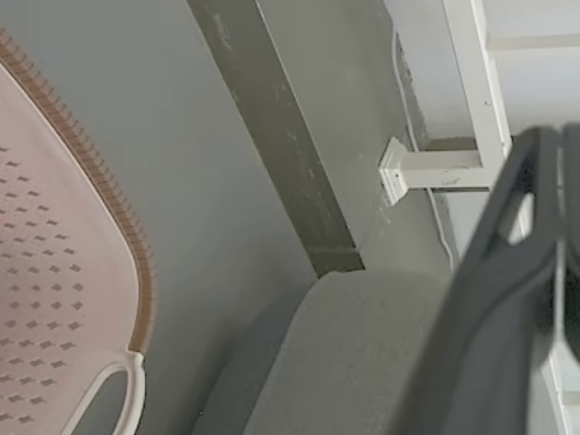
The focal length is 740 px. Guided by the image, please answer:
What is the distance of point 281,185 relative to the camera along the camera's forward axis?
95.0 cm

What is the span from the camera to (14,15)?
2.046 feet

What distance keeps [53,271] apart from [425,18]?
0.716m

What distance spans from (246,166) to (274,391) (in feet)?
0.904

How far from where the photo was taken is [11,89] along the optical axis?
1.512 feet

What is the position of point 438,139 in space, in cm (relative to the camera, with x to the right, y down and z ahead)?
(23.7, -12.6, 121.6)

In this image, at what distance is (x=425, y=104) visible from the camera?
119.7 cm

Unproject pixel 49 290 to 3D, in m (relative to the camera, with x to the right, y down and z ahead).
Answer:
(-0.154, 0.045, 0.573)

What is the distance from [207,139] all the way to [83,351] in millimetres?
335

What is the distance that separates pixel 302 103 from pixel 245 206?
136 mm

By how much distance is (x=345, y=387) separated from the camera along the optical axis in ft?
2.328

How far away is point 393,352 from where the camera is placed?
0.716m

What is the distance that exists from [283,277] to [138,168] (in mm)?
289

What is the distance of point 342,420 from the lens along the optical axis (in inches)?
27.01

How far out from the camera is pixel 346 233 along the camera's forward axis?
0.978 m

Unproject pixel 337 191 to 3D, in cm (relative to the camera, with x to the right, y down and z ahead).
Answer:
(5.7, -3.2, 93.7)

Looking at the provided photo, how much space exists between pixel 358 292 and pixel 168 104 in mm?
264

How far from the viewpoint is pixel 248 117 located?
2.904 feet
